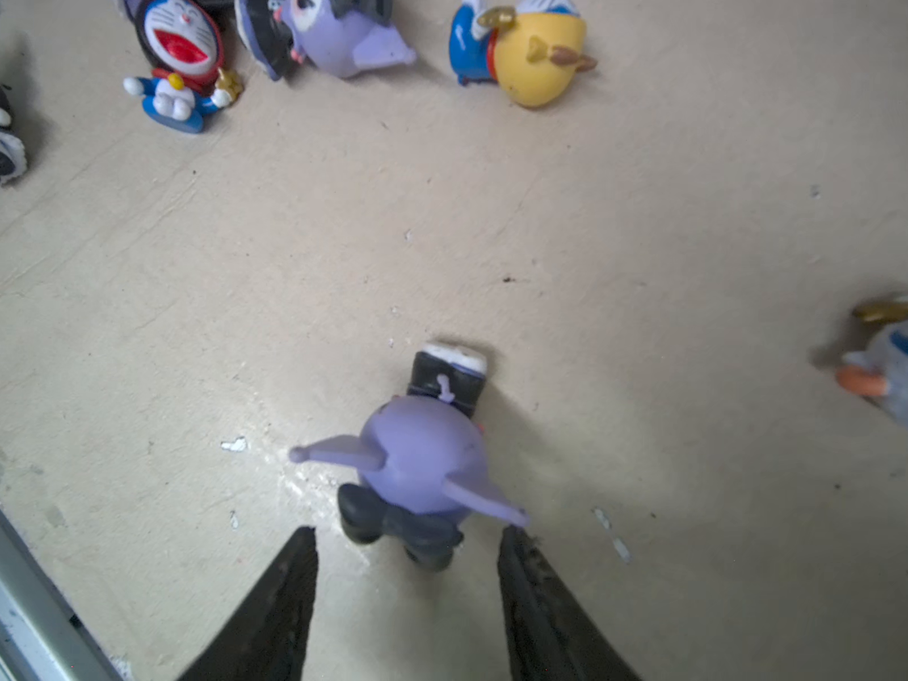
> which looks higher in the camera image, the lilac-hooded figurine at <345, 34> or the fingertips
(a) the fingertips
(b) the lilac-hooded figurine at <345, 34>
(b)
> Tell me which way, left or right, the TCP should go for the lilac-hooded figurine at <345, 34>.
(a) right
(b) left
(b)
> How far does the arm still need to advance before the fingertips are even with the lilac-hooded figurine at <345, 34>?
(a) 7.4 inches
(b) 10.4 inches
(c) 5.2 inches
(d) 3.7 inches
(d)
